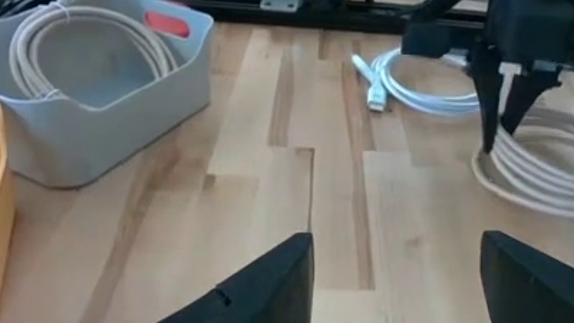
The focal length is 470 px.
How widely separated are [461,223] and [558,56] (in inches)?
5.52

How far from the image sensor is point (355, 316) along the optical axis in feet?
0.94

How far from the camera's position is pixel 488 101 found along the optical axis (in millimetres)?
364

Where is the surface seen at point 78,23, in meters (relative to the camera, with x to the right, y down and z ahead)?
(-0.191, -0.128, 0.464)

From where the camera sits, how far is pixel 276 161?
1.336 feet

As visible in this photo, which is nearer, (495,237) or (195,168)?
(495,237)

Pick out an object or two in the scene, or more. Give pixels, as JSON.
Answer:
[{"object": "coil", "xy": [567, 171]}]

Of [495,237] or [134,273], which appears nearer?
[495,237]

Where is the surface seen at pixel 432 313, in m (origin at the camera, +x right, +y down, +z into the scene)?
(0.093, 0.097, 0.284)

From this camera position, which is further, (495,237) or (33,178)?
(33,178)

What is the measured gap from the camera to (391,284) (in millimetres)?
303

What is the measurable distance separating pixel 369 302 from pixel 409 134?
0.20 m

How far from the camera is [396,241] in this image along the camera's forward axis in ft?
1.09

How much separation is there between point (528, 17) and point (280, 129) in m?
0.24

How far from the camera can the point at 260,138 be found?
0.43 metres

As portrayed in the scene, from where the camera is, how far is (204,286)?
0.30 meters

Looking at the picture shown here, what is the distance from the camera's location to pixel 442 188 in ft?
1.25

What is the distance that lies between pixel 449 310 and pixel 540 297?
9.23 inches
